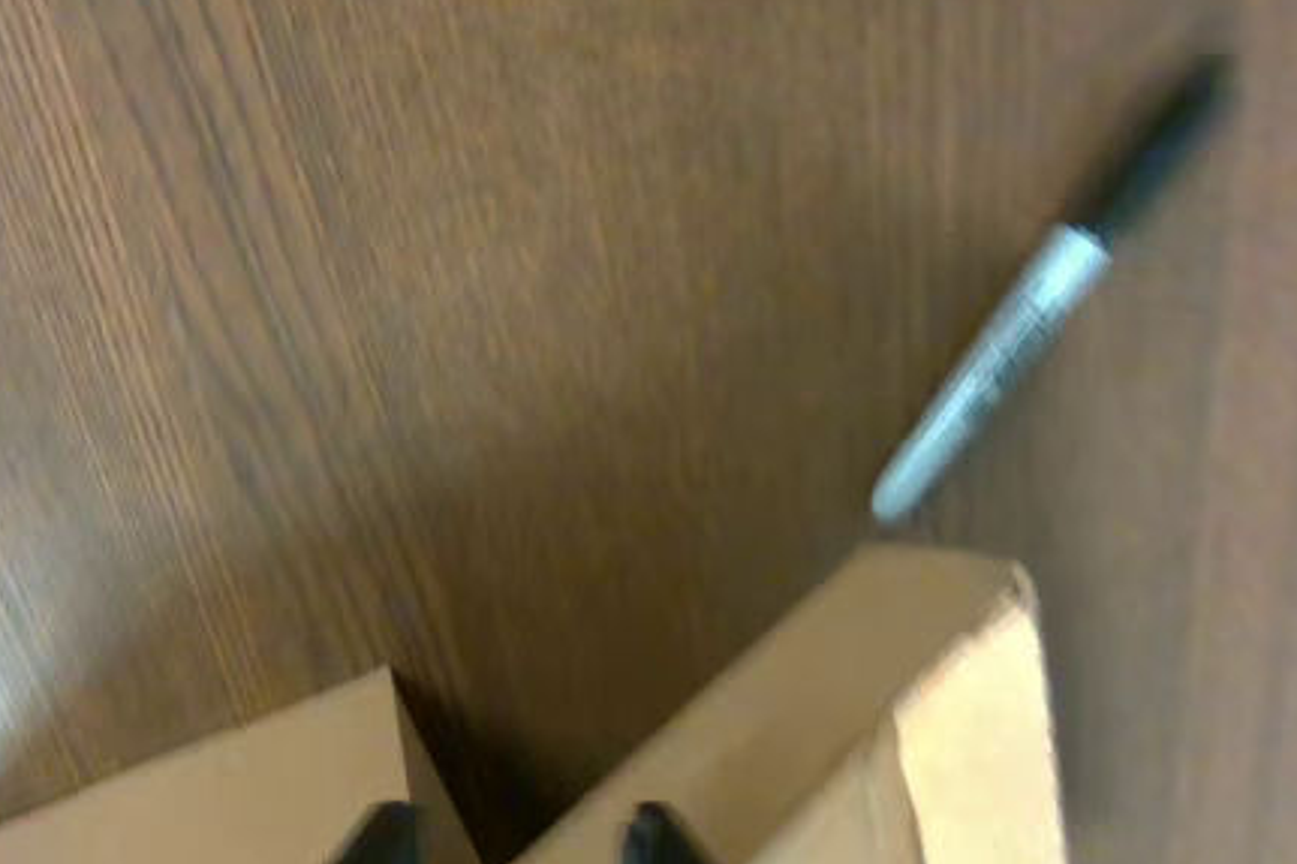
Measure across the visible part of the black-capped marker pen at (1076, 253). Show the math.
True size ≈ 14.8 cm
Edge pixels: (877, 519), (1222, 59)
Apparent size = √((1222 − 877)² + (519 − 59)²) = 575 px
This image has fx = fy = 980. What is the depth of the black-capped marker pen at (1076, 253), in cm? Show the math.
Depth = focal length × true size ÷ apparent size = 980 × 14.8 ÷ 575 = 25.2 cm
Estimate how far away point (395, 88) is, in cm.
21.4
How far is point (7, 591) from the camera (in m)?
0.235
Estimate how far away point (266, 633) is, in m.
0.253
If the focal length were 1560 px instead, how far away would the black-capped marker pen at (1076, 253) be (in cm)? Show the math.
Depth = focal length × true size ÷ apparent size = 1560 × 14.8 ÷ 575 = 40.2 cm
